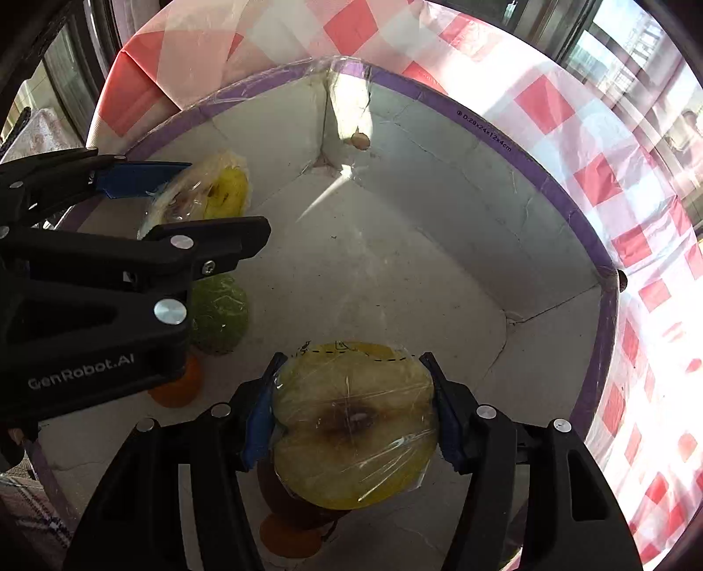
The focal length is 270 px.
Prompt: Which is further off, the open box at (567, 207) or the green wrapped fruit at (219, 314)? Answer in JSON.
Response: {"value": "green wrapped fruit"}

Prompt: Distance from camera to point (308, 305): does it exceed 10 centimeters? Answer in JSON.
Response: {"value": true}

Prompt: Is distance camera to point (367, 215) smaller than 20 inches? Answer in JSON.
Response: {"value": true}

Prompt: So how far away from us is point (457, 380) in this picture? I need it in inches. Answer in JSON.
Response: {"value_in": 7.4}

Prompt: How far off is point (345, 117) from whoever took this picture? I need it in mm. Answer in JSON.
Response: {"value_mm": 183}

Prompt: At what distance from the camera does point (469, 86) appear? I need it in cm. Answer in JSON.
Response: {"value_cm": 21.9}

